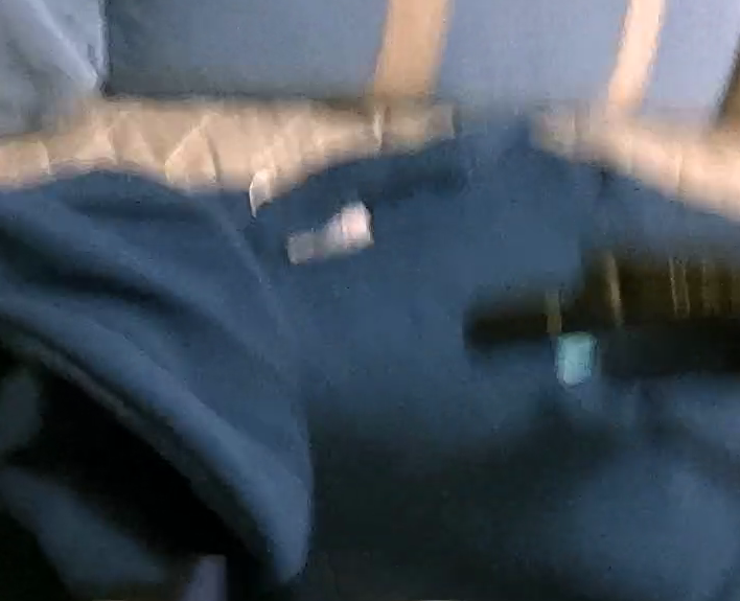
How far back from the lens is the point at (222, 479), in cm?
About 13.9 centimetres
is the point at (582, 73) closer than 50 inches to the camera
Yes
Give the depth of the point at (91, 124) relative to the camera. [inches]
About 14.5 inches
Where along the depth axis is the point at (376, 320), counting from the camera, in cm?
About 30.3 centimetres
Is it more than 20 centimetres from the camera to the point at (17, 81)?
Yes
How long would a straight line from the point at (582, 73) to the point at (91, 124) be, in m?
About 0.329 metres
